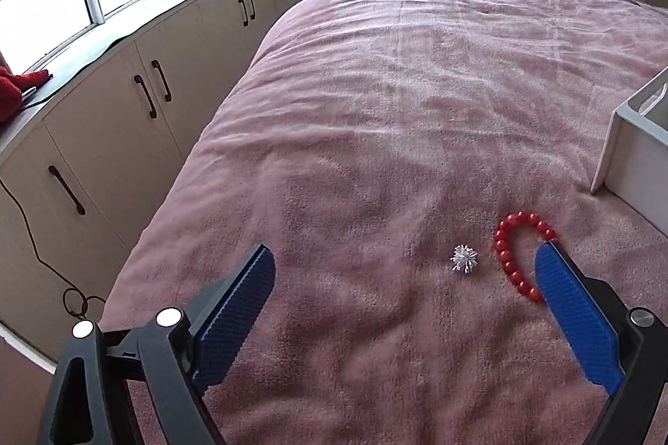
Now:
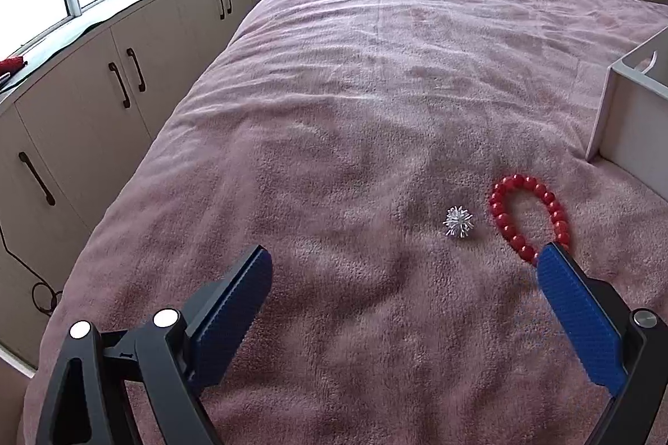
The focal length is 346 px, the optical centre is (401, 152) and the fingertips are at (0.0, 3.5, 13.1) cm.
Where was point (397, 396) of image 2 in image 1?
[401, 409]
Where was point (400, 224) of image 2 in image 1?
[411, 261]
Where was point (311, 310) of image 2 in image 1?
[332, 335]
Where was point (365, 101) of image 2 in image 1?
[383, 135]
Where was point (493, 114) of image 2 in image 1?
[504, 148]
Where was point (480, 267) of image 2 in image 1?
[480, 301]
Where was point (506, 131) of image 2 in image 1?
[515, 166]
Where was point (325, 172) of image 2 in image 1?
[345, 209]
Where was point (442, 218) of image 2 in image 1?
[450, 254]
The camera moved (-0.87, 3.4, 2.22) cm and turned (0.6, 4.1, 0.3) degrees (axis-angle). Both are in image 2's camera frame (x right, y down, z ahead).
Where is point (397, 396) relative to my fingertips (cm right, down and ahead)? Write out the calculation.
Same point in image 1: (401, 409)
Lens distortion: too large to triangulate
Estimated depth: about 13.8 cm
Right of the camera: about -0.2 cm
Down from the camera: about 11.9 cm
Offset = (right, down, depth) - fingertips = (-0.2, 11.9, 13.8) - (0.0, 3.5, 13.1) = (-0.2, 8.4, 0.7) cm
Between the fingers? no
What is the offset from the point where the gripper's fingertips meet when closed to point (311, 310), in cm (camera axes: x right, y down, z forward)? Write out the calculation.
Same point in image 1: (332, 335)
Lens distortion: too large to triangulate
Estimated depth: about 17.1 cm
Right of the camera: about -4.9 cm
Down from the camera: about 8.7 cm
Offset = (right, down, depth) - fingertips = (-4.9, 8.7, 17.1) - (0.0, 3.5, 13.1) = (-4.9, 5.2, 4.0) cm
Between the fingers? no
